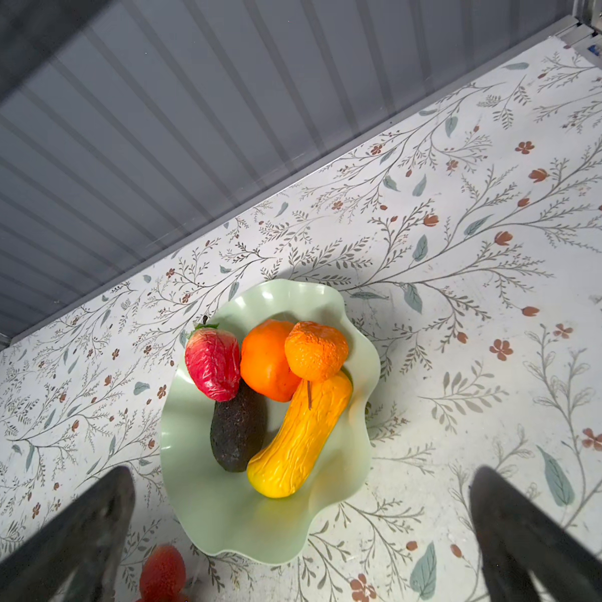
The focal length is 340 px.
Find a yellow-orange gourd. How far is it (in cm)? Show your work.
Location: (278, 469)
Endpoints: (284, 420), (323, 446)
Size in the image = √((323 − 284)² + (446 − 420)²) = 47 px
Physical size ≈ 3.9 cm
Depth = focal length × physical size ÷ size in the image = 340 × 3.9 ÷ 47 = 28.2 cm
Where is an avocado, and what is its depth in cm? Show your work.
Location: (238, 425)
Endpoints: (211, 421), (266, 431)
Size in the image = √((266 − 211)² + (431 − 421)²) = 56 px
Physical size ≈ 5.2 cm
Depth = focal length × physical size ÷ size in the image = 340 × 5.2 ÷ 56 = 31.6 cm
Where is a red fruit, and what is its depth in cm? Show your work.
Location: (165, 571)
Endpoints: (141, 573), (185, 573)
Size in the image = 185 − 141 = 44 px
Physical size ≈ 3.6 cm
Depth = focal length × physical size ÷ size in the image = 340 × 3.6 ÷ 44 = 27.8 cm
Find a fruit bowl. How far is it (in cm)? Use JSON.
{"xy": [228, 517], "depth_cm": 28.9}
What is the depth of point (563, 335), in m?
0.27
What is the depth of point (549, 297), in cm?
28.3
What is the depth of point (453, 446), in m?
0.27
